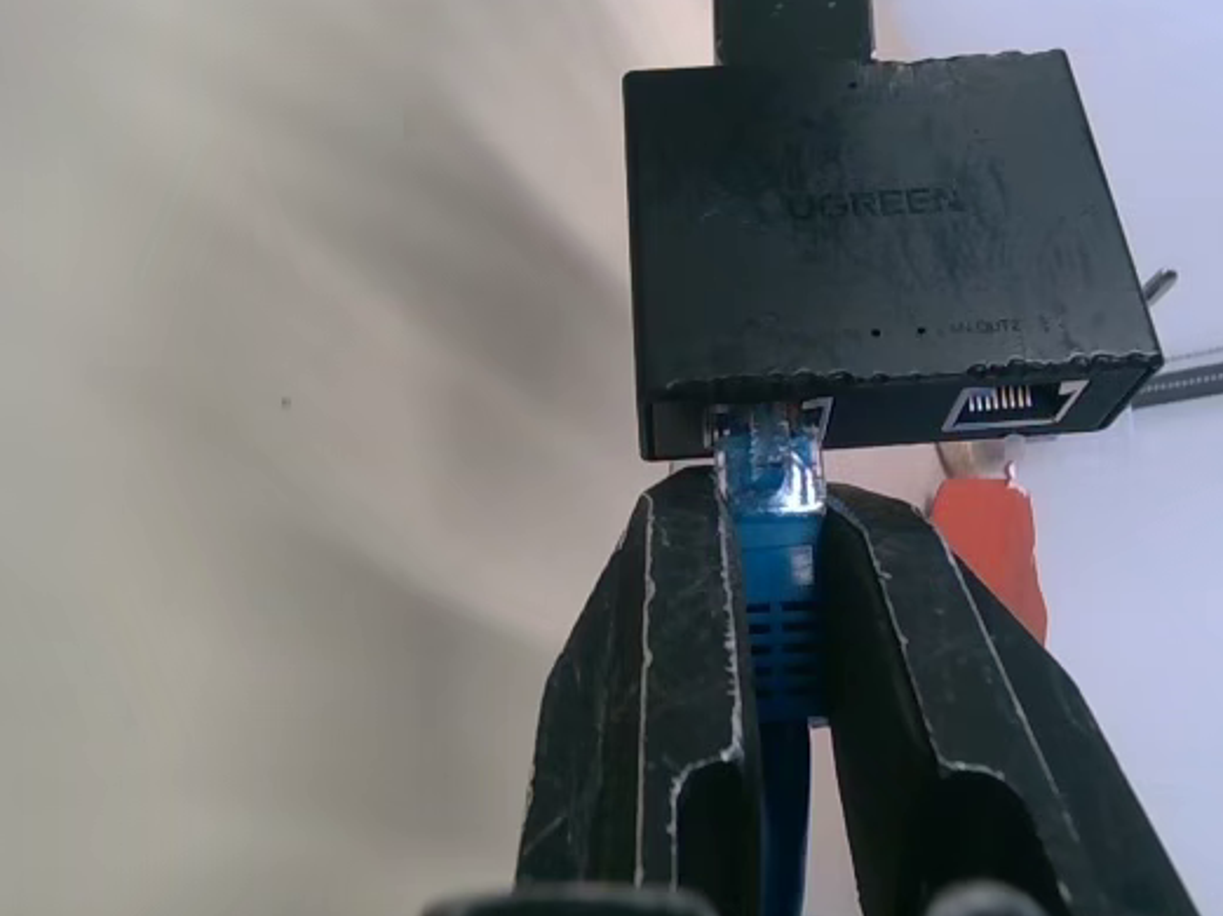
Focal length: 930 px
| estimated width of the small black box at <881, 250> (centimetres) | 5.6 |
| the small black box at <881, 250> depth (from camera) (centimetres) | 10.4 |
